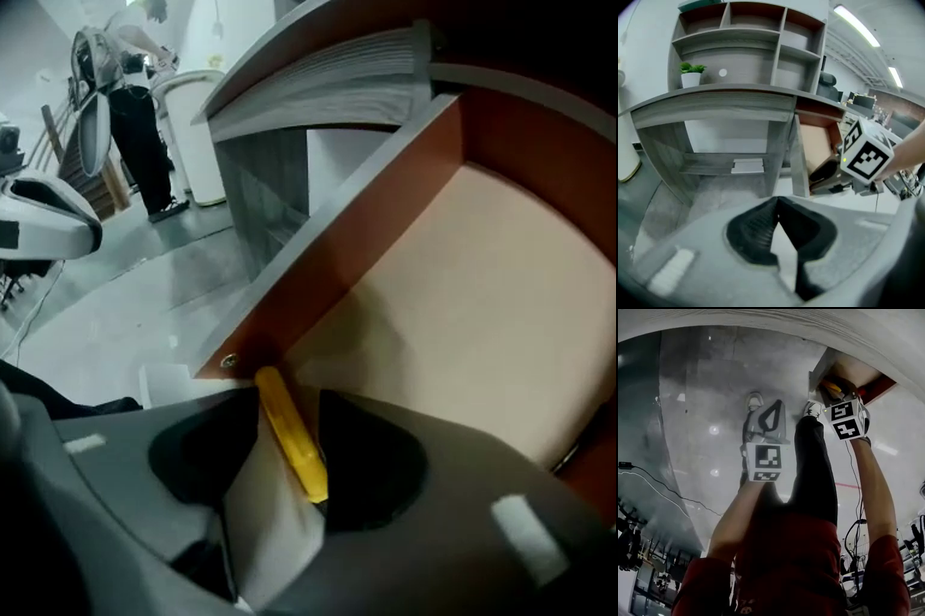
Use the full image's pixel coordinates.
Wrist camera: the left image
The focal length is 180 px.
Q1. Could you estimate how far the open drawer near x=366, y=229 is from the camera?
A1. I'd say 8.7cm.

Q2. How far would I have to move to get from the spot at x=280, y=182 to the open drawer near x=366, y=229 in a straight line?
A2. Estimated: 70.9cm.

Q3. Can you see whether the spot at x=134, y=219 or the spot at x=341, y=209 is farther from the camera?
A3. Probably the spot at x=134, y=219.

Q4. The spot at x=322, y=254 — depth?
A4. Roughly 8.4cm.

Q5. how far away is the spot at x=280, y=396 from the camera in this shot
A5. Close to 10.3cm.

